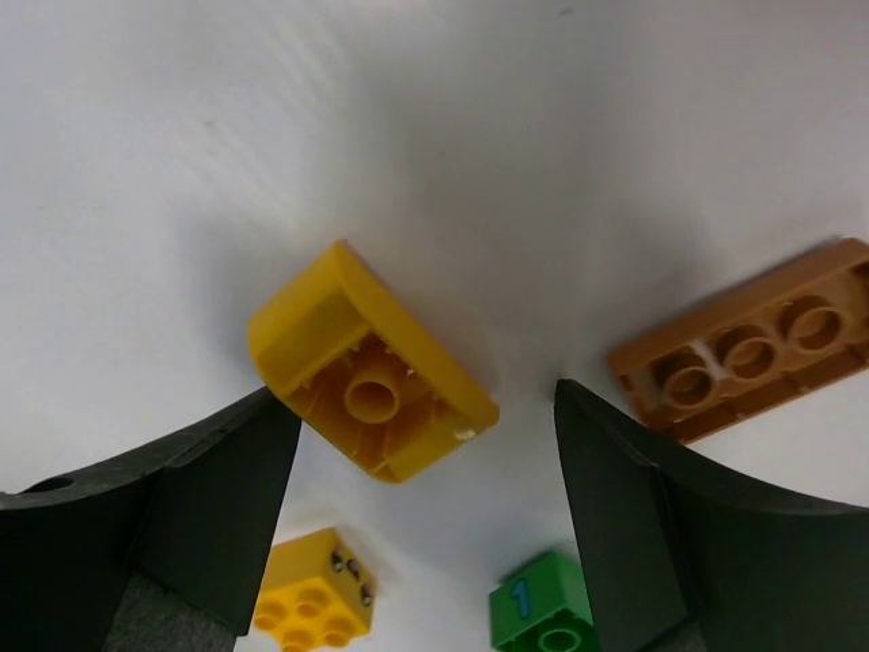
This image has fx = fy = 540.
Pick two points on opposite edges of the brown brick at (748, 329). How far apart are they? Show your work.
Real size: about 3.3 cm
Opposite edges: (731, 289), (780, 405)
Apparent size = sqrt((780 - 731)^2 + (405 - 289)^2) = 126 px
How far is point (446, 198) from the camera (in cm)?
12.4
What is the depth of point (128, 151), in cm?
12.0
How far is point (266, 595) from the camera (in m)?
0.16
